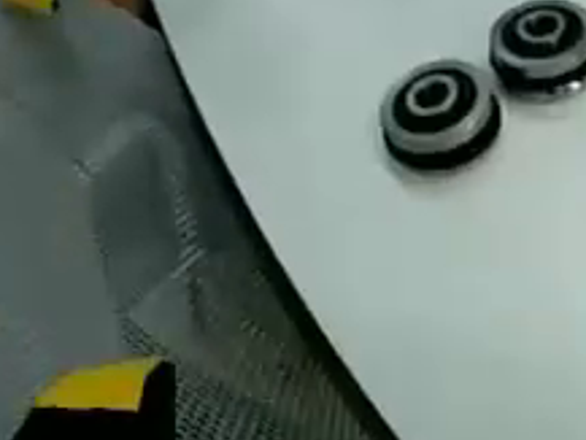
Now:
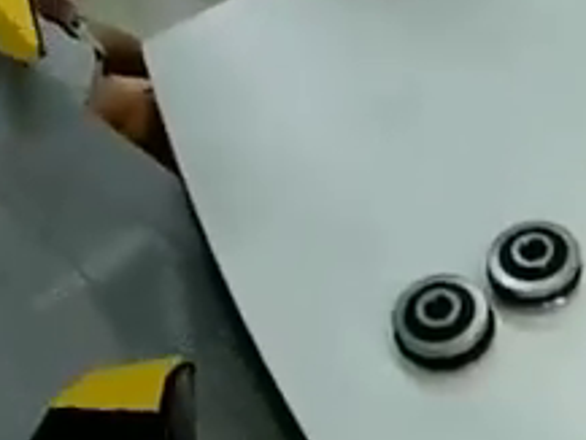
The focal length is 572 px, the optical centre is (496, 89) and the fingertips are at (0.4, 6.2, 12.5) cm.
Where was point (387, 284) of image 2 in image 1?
[376, 81]
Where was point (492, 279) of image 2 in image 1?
[495, 60]
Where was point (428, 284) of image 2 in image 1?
[421, 72]
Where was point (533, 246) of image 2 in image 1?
[542, 23]
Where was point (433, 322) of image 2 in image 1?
[426, 111]
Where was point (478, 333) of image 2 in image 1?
[479, 123]
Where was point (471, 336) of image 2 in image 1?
[470, 125]
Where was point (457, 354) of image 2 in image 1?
[455, 148]
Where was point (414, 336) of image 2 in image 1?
[405, 129]
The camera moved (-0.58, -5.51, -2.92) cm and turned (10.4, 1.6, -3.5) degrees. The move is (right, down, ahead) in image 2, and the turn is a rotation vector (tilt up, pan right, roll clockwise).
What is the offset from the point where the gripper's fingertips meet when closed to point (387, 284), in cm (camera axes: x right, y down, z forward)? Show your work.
Same point in image 1: (376, 81)
Lens distortion: too large to triangulate
Depth ≈ 26.7 cm
Right of the camera ≈ -5.3 cm
Down from the camera ≈ 9.6 cm
From the fingertips = (right, down, depth) − fingertips = (-5.3, 9.6, 26.7) − (0.4, 6.2, 12.5) = (-5.7, 3.4, 14.2) cm
Between the fingers? no
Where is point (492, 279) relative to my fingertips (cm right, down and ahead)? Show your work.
Same point in image 1: (495, 60)
Lens distortion: small
Corrected for the turn = (495, 60) rotated by (-10.4, -1.6, 3.5) degrees = (478, 164)
Shift in y = 164 − 279 = -115 px
Pixels from centre = 164 − 89 = 75 px
Depth = (focal length × move down − pixels from centre × move ahead) ÷ shift = (572 × (-5.51) − 75 × (-2.92)) ÷ (-115) = (-3151.72 − (-219)) ÷ (-115) = -2932.72 ÷ (-115) = 25.5 cm
Right of the camera ≈ -0.1 cm
Down from the camera ≈ 8.8 cm
From the fingertips = (right, down, depth) − fingertips = (-0.1, 8.8, 25.5) − (0.4, 6.2, 12.5) = (-0.5, 2.6, 13.0) cm
Between the fingers? no
